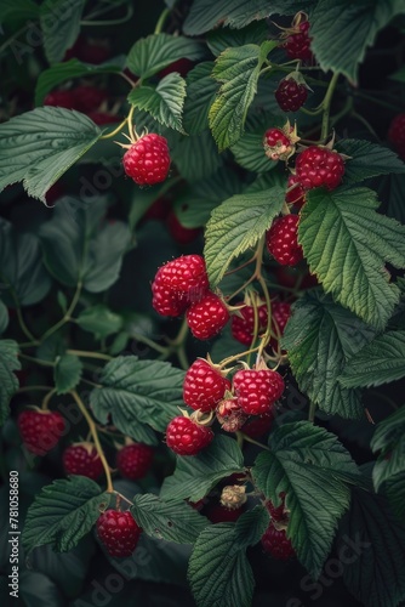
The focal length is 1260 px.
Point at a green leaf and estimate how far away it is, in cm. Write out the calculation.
Position in the image: (307, 486)
Edges: (296, 423), (319, 573)
Span in the image = sqrt((319 - 296)^2 + (573 - 423)^2) = 152 px
Actual span ≈ 5.5 cm
Depth = focal length * actual span / span in the image = 1260 * 5.5 / 152 = 45.6 cm
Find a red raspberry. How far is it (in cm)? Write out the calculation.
Position in the image: (257, 390)
Edges: (235, 392), (283, 386)
Span in the image = sqrt((283 - 235)^2 + (392 - 386)^2) = 48 px
Actual span ≈ 1.7 cm
Depth = focal length * actual span / span in the image = 1260 * 1.7 / 48 = 44.6 cm
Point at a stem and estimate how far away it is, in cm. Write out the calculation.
Position in the image: (95, 438)
Edges: (73, 390), (113, 492)
Span in the image = sqrt((113 - 73)^2 + (492 - 390)^2) = 110 px
Actual span ≈ 4.6 cm
Depth = focal length * actual span / span in the image = 1260 * 4.6 / 110 = 52.7 cm
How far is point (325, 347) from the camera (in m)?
0.461
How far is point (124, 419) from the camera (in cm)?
51.6
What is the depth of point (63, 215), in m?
0.590
